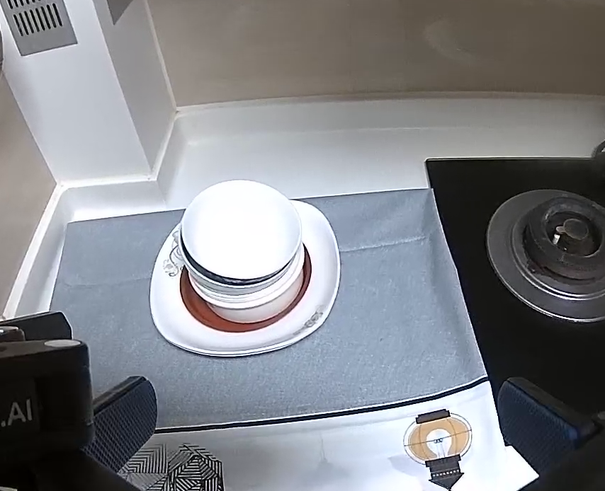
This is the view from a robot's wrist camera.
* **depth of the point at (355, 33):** 0.675 m
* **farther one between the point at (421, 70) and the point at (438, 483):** the point at (421, 70)
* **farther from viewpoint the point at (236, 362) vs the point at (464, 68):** the point at (464, 68)
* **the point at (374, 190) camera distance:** 0.699 m
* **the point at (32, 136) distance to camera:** 0.620 m
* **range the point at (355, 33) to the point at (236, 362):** 0.453 m
